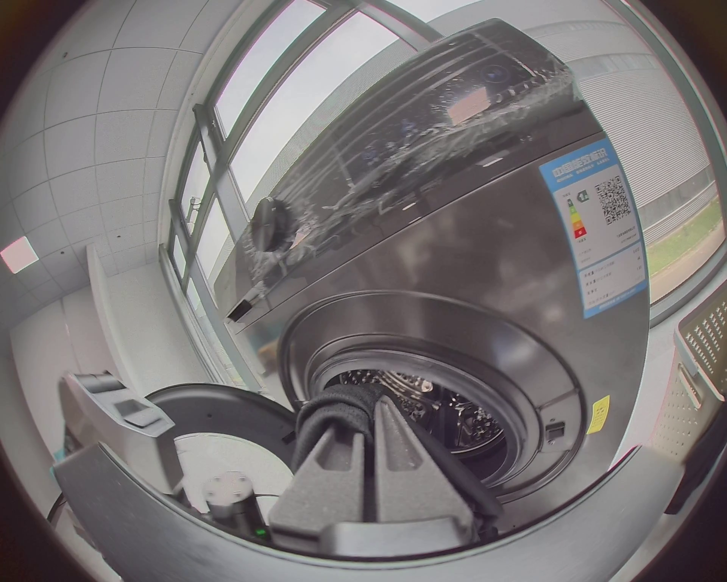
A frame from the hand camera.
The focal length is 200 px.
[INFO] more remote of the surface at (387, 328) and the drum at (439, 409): The drum at (439, 409)
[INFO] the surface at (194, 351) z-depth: 255 cm
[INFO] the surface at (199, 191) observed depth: 150 cm
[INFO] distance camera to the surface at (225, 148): 116 cm
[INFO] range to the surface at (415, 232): 14 cm
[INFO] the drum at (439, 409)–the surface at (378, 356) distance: 46 cm
